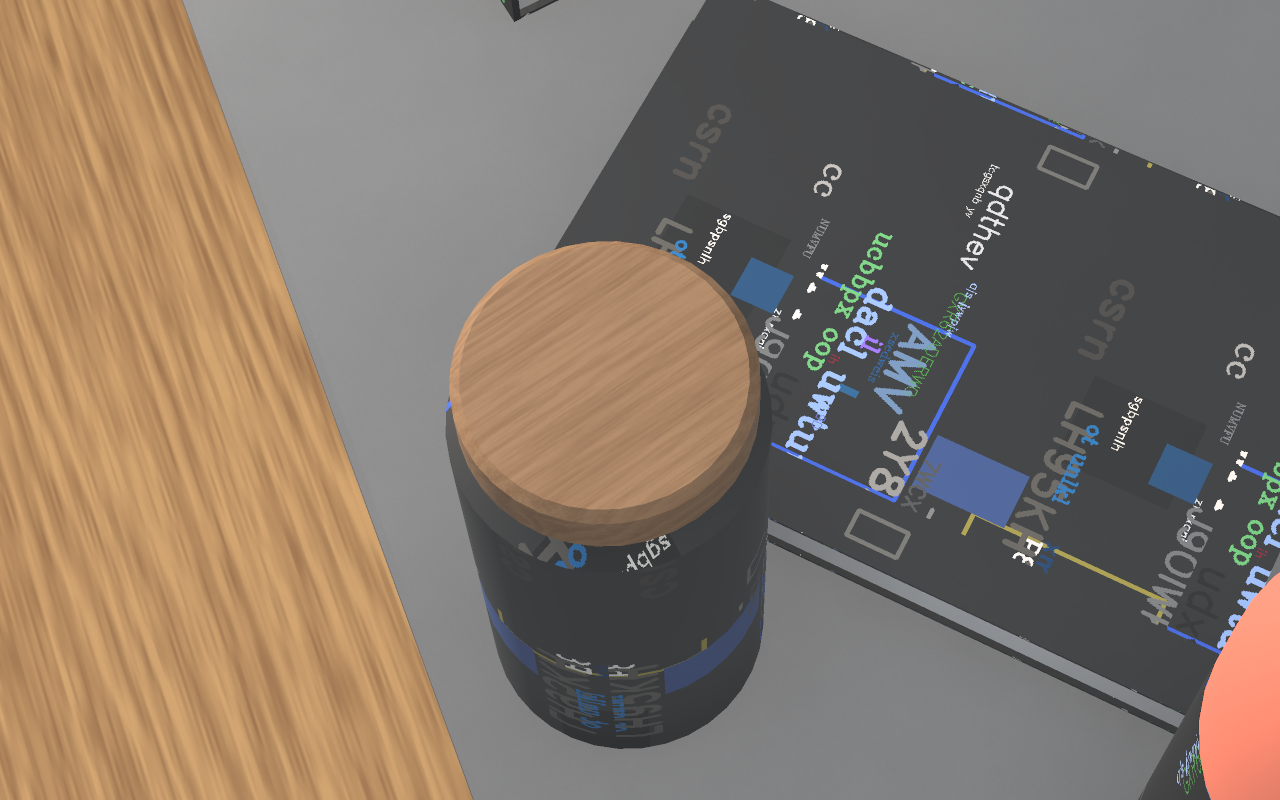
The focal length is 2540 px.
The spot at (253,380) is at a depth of 65.6 in.
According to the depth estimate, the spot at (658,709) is 21.6 in from the camera.
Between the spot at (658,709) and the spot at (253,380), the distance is 45.3 in.
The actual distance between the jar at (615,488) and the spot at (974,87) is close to 8.6 in.
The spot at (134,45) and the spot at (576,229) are 48.2 in apart.
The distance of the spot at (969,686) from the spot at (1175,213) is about 5.0 in.
